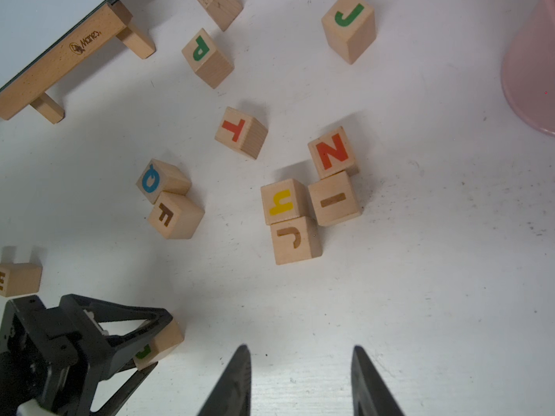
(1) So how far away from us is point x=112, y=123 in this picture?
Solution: approximately 13.1 in
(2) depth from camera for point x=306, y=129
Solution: approximately 9.1 in
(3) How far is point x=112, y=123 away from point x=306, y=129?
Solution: approximately 9.6 in
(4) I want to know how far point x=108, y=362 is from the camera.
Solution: approximately 7.5 in
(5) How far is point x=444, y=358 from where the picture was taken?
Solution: approximately 6.8 in
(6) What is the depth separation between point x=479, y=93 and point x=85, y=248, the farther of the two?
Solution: approximately 5.8 in
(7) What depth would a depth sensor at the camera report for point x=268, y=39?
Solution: approximately 10.1 in
